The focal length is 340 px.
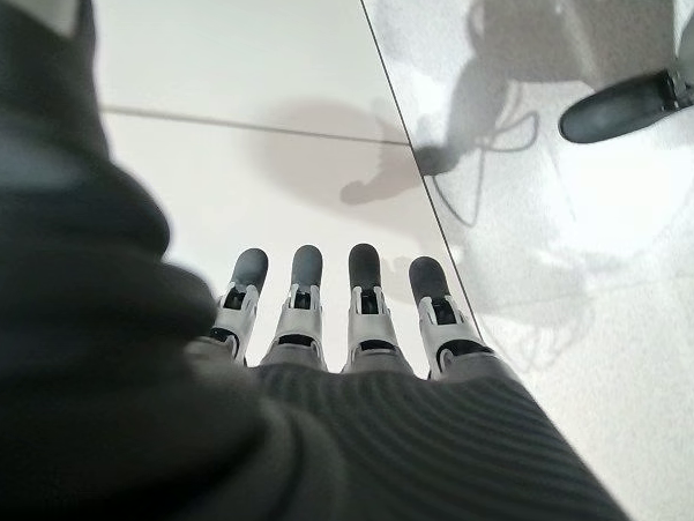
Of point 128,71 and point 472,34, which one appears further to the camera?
point 472,34

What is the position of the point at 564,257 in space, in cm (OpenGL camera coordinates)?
(30.6, 0.5, -52.1)

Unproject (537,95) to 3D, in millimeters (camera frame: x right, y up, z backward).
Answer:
(258, 225, -498)

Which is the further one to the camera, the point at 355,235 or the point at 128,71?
the point at 355,235

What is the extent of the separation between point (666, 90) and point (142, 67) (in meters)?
0.505

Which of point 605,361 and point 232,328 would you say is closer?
point 232,328

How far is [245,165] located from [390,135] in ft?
0.884

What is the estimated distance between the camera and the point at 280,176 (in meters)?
0.244

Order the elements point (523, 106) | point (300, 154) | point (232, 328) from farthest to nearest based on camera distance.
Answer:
point (523, 106) > point (300, 154) > point (232, 328)

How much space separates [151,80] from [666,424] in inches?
28.13

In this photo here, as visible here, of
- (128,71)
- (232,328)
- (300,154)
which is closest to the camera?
(232,328)

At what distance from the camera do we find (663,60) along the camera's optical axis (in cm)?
42.3

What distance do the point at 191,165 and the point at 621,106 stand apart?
18.92 inches

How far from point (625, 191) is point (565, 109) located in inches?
5.17

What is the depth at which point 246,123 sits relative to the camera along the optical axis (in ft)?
0.753

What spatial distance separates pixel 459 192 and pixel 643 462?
1.559 feet

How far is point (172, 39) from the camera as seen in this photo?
0.639ft

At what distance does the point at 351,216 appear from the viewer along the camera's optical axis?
0.311 meters

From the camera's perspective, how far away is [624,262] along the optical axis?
0.492m

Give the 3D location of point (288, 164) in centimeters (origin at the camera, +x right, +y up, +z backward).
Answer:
(-4.5, 7.2, -25.4)

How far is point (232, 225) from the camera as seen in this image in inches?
7.72

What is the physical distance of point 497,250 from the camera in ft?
1.831

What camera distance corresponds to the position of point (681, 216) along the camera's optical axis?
45.7 centimetres
